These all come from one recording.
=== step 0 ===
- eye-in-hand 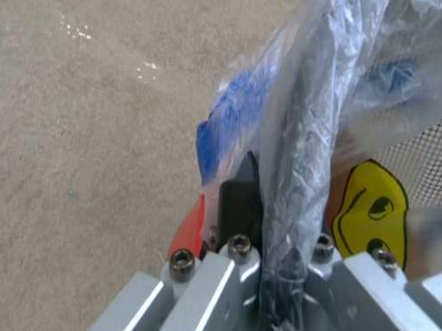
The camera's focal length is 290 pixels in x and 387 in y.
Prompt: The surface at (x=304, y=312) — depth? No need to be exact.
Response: 10 cm

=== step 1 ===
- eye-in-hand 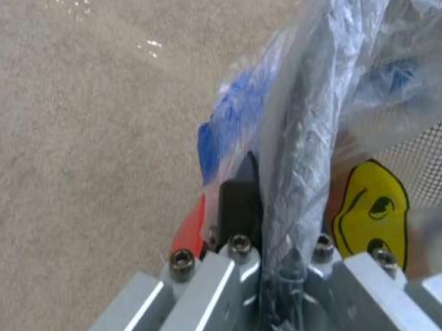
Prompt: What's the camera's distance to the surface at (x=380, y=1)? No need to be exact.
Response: 10 cm

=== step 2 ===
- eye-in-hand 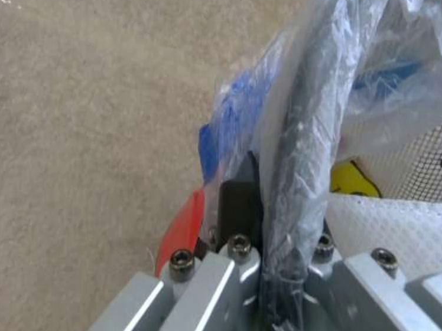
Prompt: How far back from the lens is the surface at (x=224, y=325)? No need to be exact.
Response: 8 cm

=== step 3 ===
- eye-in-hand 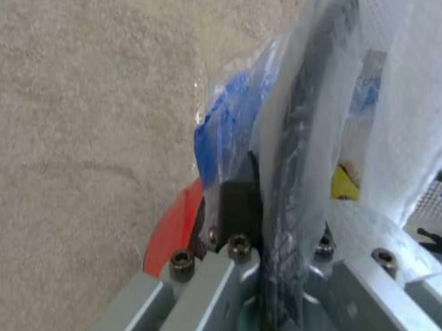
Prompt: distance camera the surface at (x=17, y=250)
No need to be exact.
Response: 31 cm

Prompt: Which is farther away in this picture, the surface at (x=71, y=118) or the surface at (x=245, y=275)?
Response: the surface at (x=71, y=118)

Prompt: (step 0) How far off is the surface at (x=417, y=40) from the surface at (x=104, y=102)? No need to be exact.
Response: 40 cm

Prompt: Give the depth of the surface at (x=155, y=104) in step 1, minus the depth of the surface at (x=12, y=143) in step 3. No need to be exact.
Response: 10 cm

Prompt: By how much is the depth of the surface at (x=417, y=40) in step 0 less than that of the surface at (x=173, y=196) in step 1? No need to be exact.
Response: 27 cm

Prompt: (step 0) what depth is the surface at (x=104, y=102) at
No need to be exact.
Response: 43 cm

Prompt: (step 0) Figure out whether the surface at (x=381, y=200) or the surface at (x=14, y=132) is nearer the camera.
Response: the surface at (x=381, y=200)

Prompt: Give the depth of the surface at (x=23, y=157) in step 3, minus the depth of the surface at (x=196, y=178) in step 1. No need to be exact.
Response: -8 cm

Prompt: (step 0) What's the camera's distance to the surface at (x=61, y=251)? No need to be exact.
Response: 34 cm

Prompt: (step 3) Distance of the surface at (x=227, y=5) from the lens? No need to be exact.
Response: 53 cm

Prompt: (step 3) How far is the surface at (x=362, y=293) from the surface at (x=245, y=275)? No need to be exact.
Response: 3 cm

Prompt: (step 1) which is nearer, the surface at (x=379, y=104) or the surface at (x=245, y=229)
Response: the surface at (x=245, y=229)

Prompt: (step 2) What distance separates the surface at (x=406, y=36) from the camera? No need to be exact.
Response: 11 cm

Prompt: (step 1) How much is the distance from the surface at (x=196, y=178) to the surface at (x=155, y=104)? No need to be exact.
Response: 10 cm

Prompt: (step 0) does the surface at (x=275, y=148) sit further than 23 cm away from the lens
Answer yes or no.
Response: no

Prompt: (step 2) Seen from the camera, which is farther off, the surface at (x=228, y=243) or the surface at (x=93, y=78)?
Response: the surface at (x=93, y=78)

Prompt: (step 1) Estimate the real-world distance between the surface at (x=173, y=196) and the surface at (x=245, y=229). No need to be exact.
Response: 28 cm

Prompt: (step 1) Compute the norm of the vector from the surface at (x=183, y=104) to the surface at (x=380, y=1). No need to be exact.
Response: 35 cm

